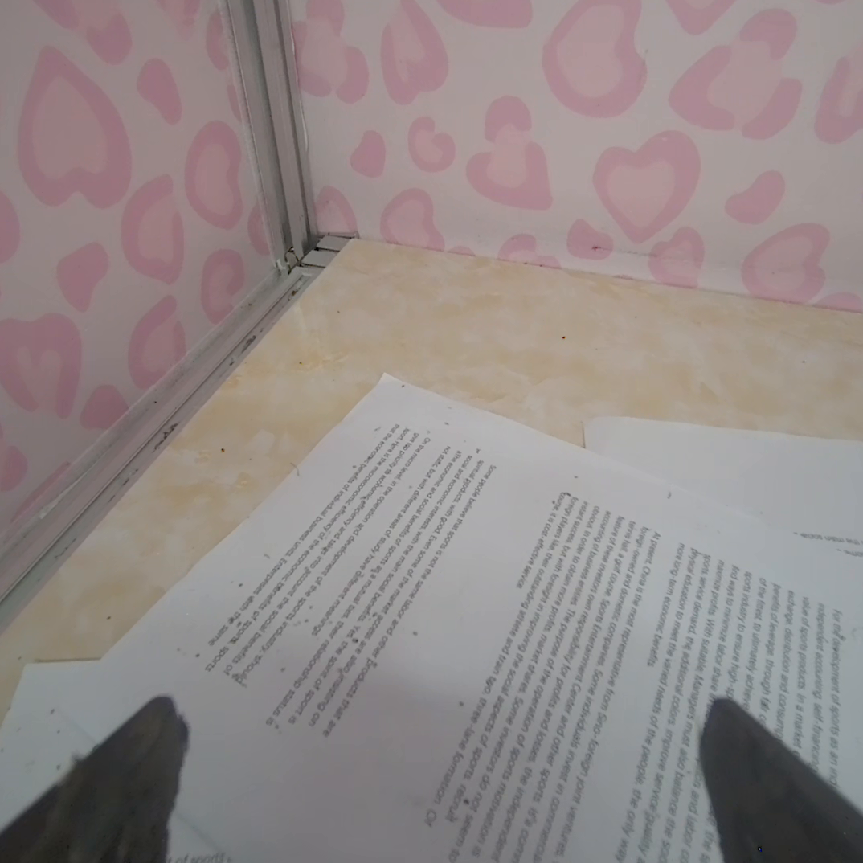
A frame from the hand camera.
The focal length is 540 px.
- Need the left-right offset of the sheet near (443, 656) wrt the fingertips.
- 0.4 centimeters to the right.
- Robot, how far forward along the tool axis is the sheet near (443, 656) from your fingertips?
- 8.4 centimeters.
